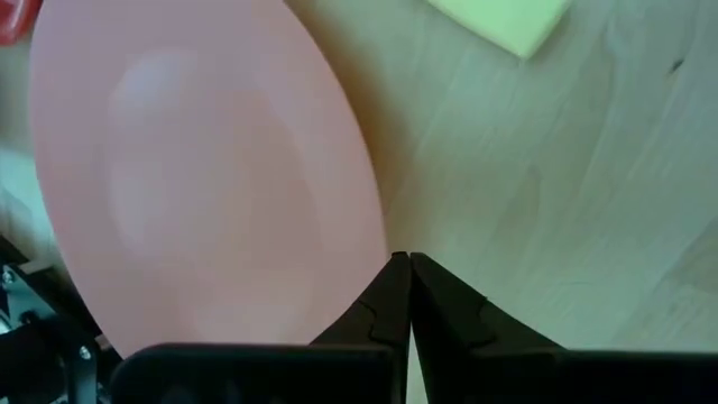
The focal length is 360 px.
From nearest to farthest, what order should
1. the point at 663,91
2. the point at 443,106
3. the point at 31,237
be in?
1. the point at 663,91
2. the point at 443,106
3. the point at 31,237

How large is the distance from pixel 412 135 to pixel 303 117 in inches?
1.88

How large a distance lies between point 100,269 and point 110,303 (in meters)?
0.024

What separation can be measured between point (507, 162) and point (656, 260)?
0.052 m

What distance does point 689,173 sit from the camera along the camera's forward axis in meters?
0.100

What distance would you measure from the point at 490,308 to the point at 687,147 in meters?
0.079

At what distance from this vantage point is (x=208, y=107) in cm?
17.4

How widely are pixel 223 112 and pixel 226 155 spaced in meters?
0.020

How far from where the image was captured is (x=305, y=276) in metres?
0.171

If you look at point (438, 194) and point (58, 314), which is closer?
point (438, 194)

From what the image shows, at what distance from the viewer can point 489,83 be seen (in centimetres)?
11.7

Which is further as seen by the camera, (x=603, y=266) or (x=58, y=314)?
(x=58, y=314)

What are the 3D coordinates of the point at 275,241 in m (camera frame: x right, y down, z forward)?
(-0.042, 0.017, 0.174)

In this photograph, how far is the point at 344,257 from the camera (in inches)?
6.18

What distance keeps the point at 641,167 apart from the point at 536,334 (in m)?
0.075

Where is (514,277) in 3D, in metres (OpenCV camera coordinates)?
(0.054, 0.025, 0.128)

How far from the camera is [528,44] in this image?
9.7 centimetres

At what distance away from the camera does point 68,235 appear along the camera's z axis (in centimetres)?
23.9

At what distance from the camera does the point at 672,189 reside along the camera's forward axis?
0.337 ft

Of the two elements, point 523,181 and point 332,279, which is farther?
point 332,279

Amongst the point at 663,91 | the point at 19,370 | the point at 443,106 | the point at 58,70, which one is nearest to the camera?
the point at 663,91

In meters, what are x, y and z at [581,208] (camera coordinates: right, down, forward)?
(0.069, 0.001, 0.114)

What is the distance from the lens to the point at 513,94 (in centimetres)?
11.5
